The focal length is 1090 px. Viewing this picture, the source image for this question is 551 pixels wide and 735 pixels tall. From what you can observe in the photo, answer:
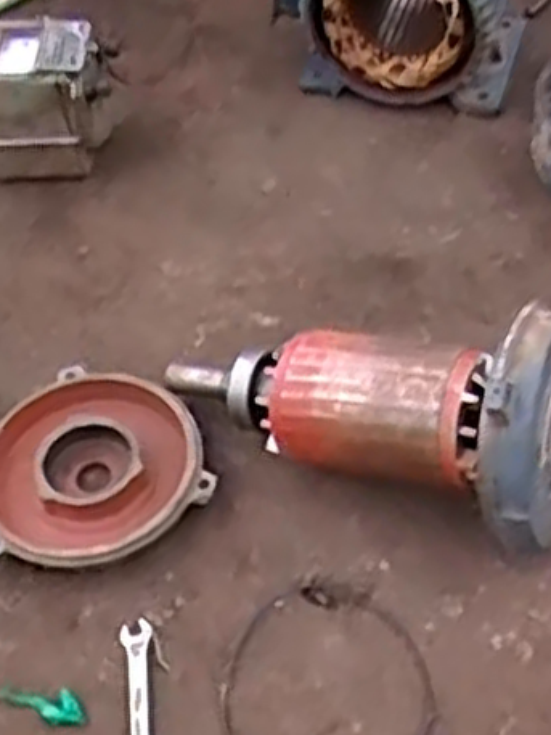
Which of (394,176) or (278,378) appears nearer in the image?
(278,378)

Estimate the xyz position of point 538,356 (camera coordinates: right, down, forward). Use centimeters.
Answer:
(18.1, -0.8, 74.3)

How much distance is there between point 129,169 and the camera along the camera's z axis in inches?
47.81

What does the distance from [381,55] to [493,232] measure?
0.256 meters

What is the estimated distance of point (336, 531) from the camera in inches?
34.00

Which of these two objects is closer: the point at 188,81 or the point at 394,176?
the point at 394,176

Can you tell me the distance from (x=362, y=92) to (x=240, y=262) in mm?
260

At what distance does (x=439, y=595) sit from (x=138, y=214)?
0.540 metres

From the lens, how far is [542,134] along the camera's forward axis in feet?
3.422

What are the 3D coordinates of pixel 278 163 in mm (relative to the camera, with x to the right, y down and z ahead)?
(4, -222, 1187)

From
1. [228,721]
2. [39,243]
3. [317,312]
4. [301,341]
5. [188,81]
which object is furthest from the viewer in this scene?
[188,81]

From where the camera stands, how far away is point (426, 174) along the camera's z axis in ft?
3.706

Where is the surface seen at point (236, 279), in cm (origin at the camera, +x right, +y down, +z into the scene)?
(-3.7, -8.5, 105.2)

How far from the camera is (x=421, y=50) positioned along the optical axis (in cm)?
116.5

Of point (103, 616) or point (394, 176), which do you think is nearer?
point (103, 616)

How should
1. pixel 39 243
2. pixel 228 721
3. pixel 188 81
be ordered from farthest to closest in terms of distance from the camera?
pixel 188 81 → pixel 39 243 → pixel 228 721

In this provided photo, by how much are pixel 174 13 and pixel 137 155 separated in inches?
10.55

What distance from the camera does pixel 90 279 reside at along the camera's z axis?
42.82 inches

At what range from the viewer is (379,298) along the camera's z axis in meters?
1.020

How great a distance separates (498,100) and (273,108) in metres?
0.256

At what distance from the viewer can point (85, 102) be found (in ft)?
3.541

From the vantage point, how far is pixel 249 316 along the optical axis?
1.008 metres

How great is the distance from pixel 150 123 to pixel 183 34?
15.0 centimetres
